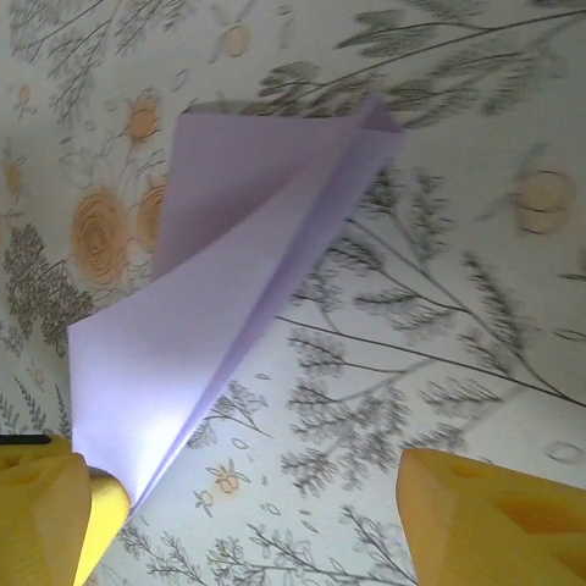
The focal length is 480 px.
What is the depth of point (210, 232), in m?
0.163
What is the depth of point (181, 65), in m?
0.164
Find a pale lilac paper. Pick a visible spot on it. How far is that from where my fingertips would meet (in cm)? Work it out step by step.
Where the fingertips would meet: pixel (244, 474), depth ~ 9.3 cm
Pale lilac paper: pixel (263, 189), depth ~ 14.8 cm
Ahead = object depth - fingertip depth = 14.8 - 9.3 = 5.5 cm
Right of the fingertips ~ 0.7 cm
Down from the fingertips ~ -6.7 cm
Straight-line distance = sqrt(ahead**2 + right**2 + down**2) = sqrt(5.5**2 + 0.7**2 + (-6.7)**2) = 8.7 cm
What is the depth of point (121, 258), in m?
0.195
